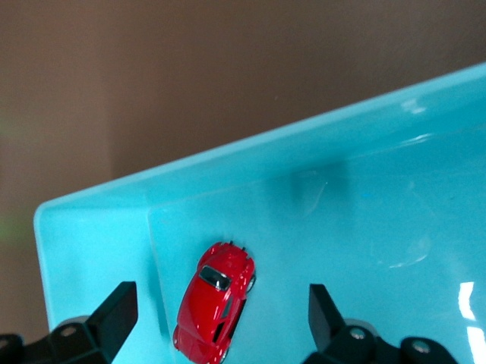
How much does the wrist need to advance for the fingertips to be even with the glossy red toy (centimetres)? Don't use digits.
seven centimetres
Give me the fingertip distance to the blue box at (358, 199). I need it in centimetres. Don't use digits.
twelve centimetres
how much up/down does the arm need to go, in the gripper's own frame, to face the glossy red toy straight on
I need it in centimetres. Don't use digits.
down four centimetres
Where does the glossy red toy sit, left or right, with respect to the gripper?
left
